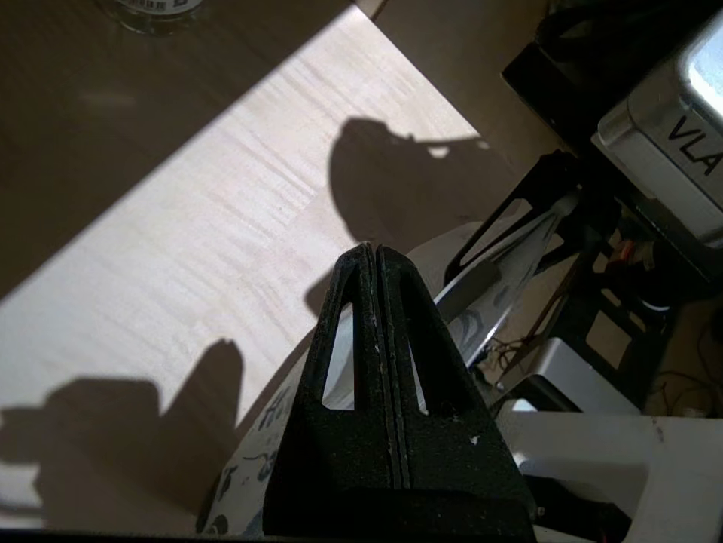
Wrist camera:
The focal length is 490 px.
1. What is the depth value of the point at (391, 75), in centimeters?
36.4 cm.
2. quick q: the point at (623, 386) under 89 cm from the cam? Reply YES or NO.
YES.
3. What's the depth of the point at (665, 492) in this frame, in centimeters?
31.2 cm.
